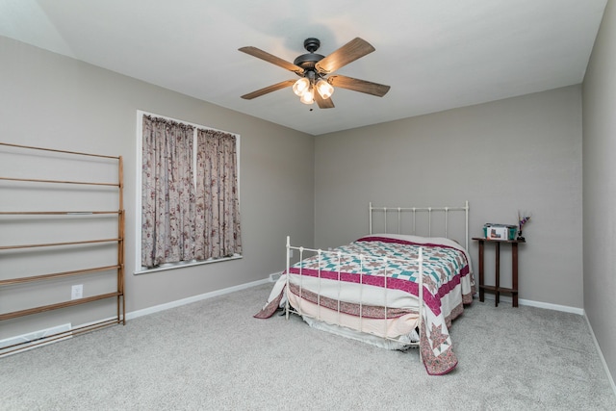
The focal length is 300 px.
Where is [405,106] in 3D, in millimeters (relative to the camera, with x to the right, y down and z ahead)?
(1302, -1321, 3986)

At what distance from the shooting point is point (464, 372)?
210 centimetres

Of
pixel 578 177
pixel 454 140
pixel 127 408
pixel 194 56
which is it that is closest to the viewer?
pixel 127 408

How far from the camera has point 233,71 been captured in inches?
119

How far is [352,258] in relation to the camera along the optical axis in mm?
3211

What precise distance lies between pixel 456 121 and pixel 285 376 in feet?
12.3

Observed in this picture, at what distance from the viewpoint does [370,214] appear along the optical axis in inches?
191

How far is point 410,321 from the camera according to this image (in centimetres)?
231

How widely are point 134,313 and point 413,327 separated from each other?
278 cm

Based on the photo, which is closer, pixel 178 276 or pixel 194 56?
pixel 194 56

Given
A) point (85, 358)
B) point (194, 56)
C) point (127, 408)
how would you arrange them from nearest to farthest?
point (127, 408)
point (85, 358)
point (194, 56)

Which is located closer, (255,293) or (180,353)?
(180,353)

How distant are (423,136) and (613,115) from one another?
8.17 feet

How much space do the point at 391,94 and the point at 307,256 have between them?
3.06 m

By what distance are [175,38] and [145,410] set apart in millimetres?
2647

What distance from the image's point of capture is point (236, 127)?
4.21m

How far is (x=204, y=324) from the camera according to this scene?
2.96m

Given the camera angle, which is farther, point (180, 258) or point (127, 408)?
point (180, 258)

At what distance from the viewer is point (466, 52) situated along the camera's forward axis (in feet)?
8.64

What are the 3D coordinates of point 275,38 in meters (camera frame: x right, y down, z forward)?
(-0.26, -1.35, 2.42)

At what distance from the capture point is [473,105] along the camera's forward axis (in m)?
3.94

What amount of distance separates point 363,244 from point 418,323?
194cm

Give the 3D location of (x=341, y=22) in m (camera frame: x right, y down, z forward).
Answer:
(0.25, -1.35, 2.21)
